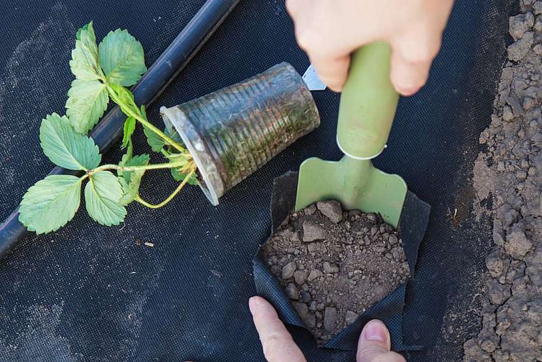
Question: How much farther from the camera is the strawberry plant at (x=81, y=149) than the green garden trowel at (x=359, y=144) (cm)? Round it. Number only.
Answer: 8

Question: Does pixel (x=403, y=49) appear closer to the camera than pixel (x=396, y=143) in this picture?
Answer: Yes.

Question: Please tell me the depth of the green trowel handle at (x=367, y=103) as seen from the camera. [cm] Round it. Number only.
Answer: 44

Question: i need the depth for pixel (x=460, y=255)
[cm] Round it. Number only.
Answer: 59

